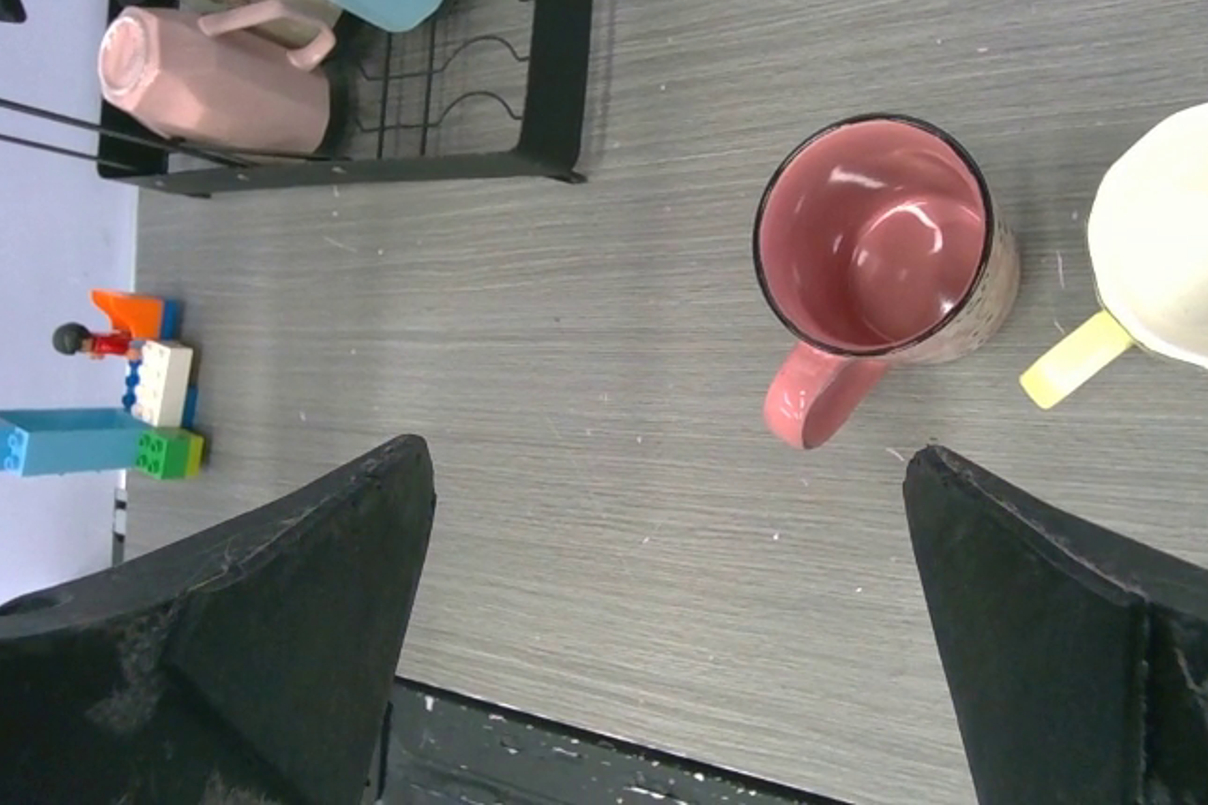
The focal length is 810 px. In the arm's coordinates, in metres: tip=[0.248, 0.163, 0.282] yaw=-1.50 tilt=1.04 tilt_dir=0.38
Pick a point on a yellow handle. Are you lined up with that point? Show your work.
Yellow handle: pixel (1098, 341)
Where the gripper would land if it went straight down: (938, 446)
Gap right in the image ≈ 0.071 m
Gap up in the image ≈ 0.035 m
Image right, in the arm's axes = (cos(yaw), sin(yaw)) = (cos(-1.50), sin(-1.50)) = (0.071, -0.997)
Image up, in the arm's axes = (-sin(yaw), cos(yaw)) = (0.997, 0.071)
Move = gap right · image right + gap up · image up = 0.071 · (0.071, -0.997) + 0.035 · (0.997, 0.071) = (0.040, -0.068) m
Target = tip + move = (0.248, 0.163) + (0.040, -0.068) = (0.288, 0.095) m
Length of the move = √(0.040² + (-0.068)²) = 0.079 m
Lined up (within 0.02 m)? 0.079 ≥ 0.02, so no
